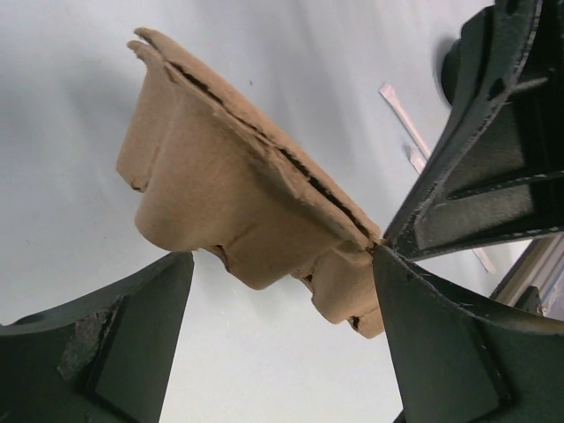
**Question:** In order to align with the carrier seen at column 238, row 203, should the arm translate left or right?
A: left
B: right
**Answer:** A: left

